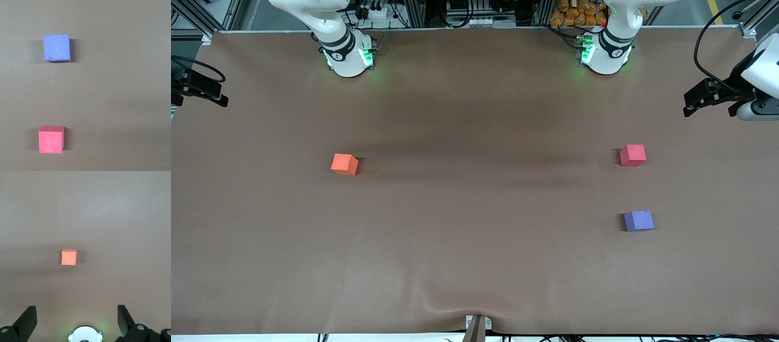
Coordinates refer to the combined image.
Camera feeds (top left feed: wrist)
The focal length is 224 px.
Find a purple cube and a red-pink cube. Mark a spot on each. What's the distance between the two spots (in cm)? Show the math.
Purple cube: pixel (56, 49), depth ≈ 54.2 cm
Red-pink cube: pixel (51, 140), depth ≈ 57.6 cm
Offset across the image ≈ 22.5 cm
Depth offset = 57.6 - 54.2 = 3.4 cm
Distance = √(offset across the image² + depth offset²) = √(22.5² + 3.4²) = 22.8 cm
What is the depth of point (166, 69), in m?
0.594
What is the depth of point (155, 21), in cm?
57.5
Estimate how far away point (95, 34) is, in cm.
58.5
